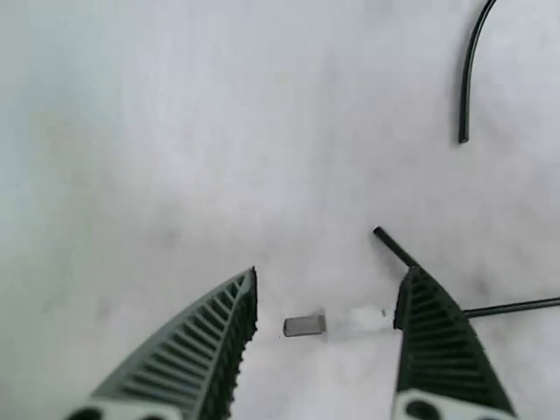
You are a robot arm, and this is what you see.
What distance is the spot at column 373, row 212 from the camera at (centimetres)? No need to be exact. 17 cm
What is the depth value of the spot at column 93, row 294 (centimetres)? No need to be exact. 17 cm
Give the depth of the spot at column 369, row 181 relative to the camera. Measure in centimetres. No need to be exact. 17 cm
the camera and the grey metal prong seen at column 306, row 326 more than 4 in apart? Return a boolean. true
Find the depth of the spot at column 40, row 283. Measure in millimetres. 176 mm
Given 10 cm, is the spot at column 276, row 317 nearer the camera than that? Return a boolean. false
